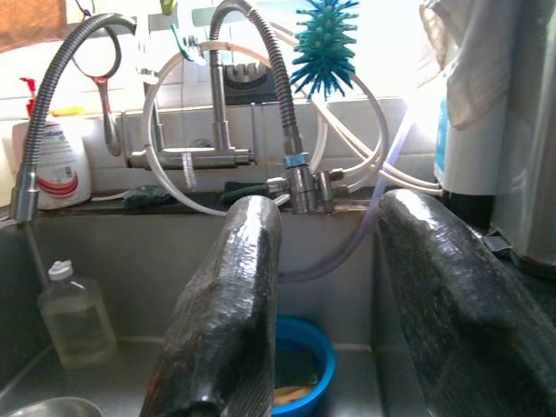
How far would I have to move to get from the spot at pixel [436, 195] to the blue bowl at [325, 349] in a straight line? 24.1 centimetres
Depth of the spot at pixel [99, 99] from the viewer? 61.2 centimetres
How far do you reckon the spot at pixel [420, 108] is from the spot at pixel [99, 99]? 51.6 centimetres
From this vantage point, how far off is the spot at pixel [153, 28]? 45.8 centimetres
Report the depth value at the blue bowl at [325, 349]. 47.7 centimetres
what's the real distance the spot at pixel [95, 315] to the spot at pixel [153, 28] 41.8 centimetres
